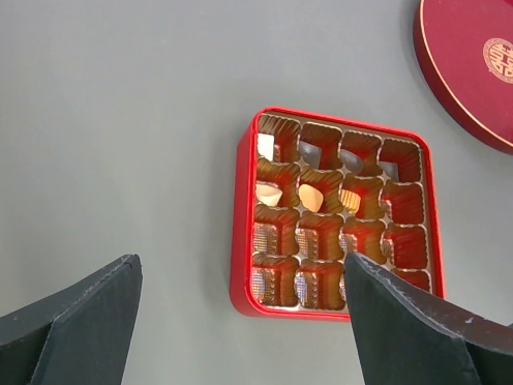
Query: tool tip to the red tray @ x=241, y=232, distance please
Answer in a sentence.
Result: The red tray sits 20.2 cm from the gripper's fingertips.
